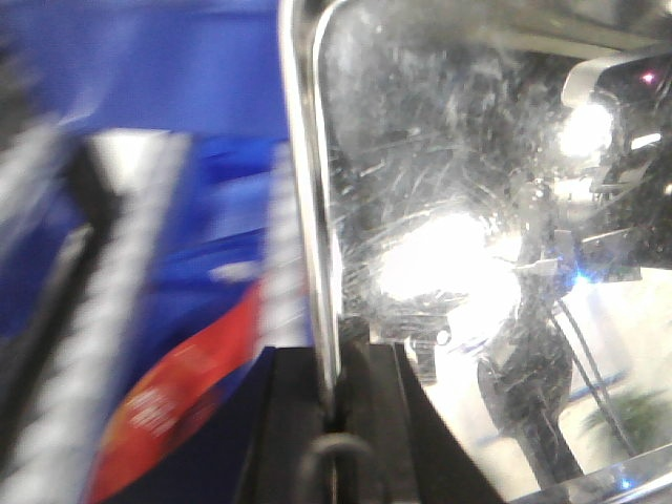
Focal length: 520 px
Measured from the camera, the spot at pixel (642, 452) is 201 mm away.
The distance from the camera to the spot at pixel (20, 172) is 516 mm.
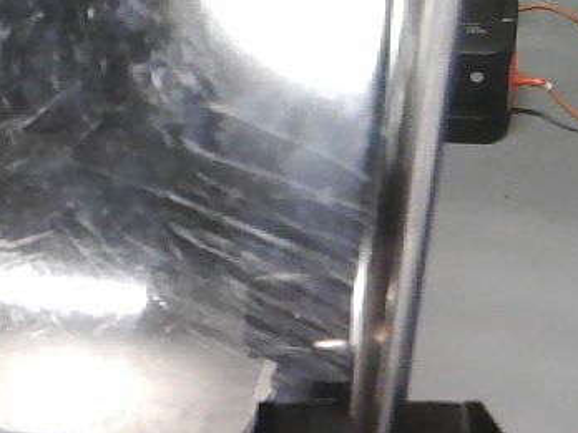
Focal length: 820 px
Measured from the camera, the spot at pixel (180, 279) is 175 mm away.
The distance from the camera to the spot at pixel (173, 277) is 175 mm.
